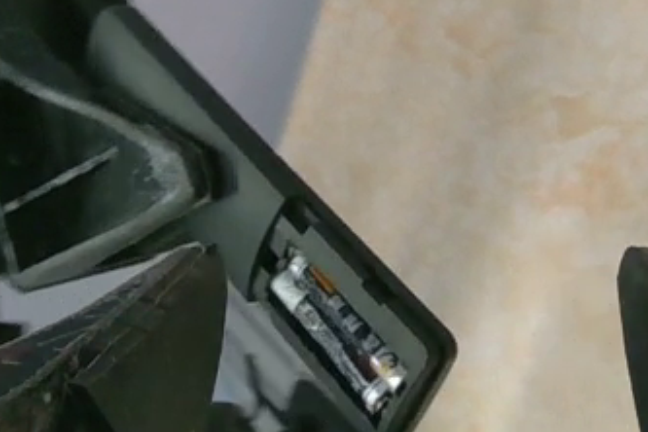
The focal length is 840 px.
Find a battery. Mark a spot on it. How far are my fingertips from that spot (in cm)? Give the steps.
Where the fingertips would meet: pixel (415, 262), depth ≈ 14.9 cm
Battery: pixel (372, 374), depth ≈ 19.5 cm
Forward = object depth − fingertip depth = 19.5 − 14.9 = 4.6 cm
Right of the fingertips ≈ -1.1 cm
Down from the fingertips ≈ 3.2 cm
Distance = √(forward² + right² + down²) = √(4.6² + (-1.1)² + 3.2²) = 5.7 cm
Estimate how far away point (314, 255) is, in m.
0.203
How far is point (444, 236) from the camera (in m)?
0.557
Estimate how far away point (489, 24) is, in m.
0.559
